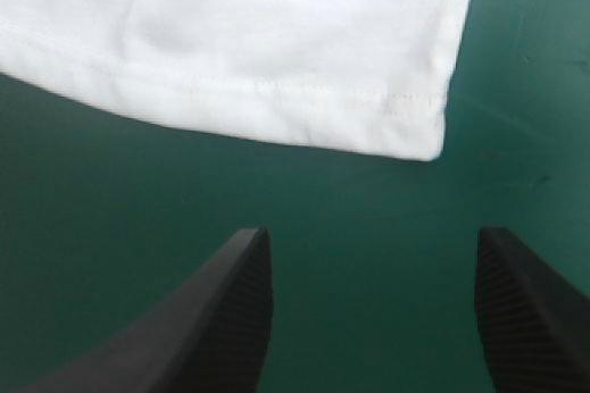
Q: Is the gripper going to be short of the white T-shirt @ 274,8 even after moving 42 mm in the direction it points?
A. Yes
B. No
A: A
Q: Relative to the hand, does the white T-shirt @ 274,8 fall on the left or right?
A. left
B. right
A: A
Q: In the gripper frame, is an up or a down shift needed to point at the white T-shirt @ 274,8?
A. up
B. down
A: A
